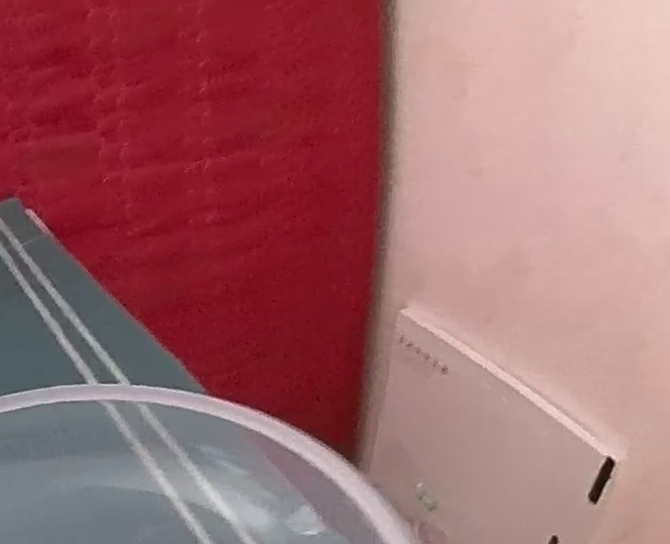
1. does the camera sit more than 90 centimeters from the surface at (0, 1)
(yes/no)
no
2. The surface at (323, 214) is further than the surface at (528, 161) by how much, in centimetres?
13.7
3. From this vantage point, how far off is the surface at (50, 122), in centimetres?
58.8
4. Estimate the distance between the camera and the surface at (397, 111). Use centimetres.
87.4
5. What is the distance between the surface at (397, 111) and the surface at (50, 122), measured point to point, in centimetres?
48.0
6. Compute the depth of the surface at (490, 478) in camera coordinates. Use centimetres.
80.0
